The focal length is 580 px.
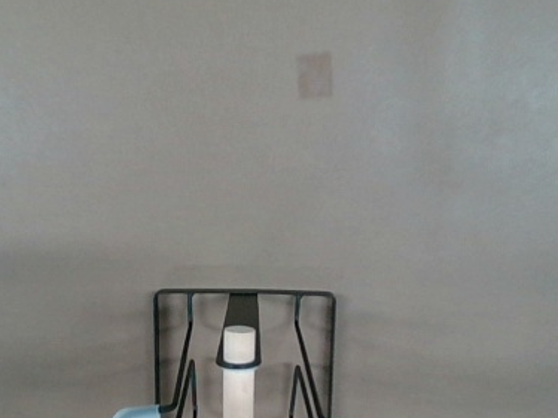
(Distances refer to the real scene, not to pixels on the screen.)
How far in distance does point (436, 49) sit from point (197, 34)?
0.16 m

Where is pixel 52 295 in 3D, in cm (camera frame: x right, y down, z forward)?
(-16.9, 6.4, 41.2)

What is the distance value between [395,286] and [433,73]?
14.8cm

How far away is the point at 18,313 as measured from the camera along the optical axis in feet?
1.35

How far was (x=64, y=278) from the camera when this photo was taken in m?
0.41

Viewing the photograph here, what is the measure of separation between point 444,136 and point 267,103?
124mm

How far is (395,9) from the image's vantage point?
415 millimetres

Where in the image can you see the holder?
[241, 299]

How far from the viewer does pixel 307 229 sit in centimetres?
41.8

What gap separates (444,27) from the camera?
1.368 ft

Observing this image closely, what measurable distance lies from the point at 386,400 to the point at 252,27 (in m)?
0.28

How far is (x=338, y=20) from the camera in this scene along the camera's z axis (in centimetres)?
41.3

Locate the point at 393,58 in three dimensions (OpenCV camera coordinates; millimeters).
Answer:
(76, -101, 416)

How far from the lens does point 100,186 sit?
0.41 m

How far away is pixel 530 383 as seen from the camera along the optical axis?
0.43 meters
